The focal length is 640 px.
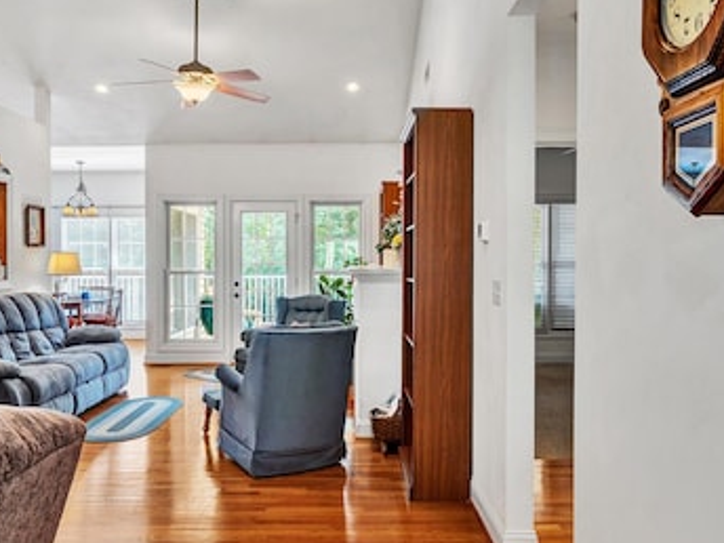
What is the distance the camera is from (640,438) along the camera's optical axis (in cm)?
143

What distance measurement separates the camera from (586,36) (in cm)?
180

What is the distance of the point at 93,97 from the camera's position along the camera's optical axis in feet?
23.1

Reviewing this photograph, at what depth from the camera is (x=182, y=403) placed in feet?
18.9

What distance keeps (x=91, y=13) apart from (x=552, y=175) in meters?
4.40

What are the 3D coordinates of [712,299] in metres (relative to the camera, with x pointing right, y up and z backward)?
(0.63, -0.05, -1.15)

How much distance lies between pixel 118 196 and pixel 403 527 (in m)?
9.42

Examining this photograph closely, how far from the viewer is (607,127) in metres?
1.64

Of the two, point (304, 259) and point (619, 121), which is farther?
point (304, 259)

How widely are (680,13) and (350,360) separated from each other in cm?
297

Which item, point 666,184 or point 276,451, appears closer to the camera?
point 666,184

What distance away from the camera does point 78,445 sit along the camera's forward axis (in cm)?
120

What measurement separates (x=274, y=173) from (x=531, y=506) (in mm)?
6032

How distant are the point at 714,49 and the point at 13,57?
660cm

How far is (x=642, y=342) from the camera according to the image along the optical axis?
1427 millimetres

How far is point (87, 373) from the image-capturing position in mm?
5220

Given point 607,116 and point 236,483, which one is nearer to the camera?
point 607,116

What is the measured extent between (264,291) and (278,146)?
5.97 feet

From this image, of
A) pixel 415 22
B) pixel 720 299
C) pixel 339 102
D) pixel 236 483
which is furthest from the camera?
pixel 339 102

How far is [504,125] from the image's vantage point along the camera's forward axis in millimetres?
2737

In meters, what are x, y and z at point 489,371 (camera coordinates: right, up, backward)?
(0.59, -0.46, -2.97)

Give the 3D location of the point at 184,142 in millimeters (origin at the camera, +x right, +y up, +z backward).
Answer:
(-2183, 1592, -7943)

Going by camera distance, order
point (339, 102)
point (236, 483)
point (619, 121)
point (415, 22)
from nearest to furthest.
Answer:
1. point (619, 121)
2. point (236, 483)
3. point (415, 22)
4. point (339, 102)
